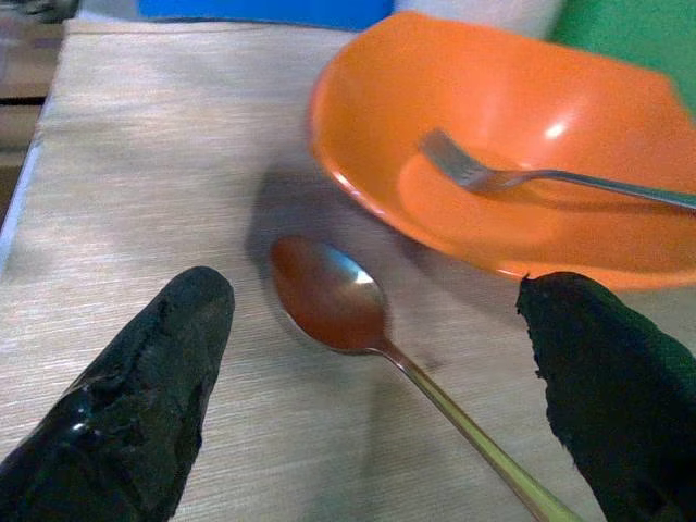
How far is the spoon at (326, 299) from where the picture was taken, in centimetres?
18.2 cm.

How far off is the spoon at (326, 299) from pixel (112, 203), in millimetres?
116 mm.

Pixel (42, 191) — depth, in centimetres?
21.3 cm.

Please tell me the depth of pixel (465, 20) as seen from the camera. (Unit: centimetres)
26.8 cm.

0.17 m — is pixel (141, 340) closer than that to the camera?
Yep.

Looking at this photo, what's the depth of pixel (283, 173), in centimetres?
23.8 cm.

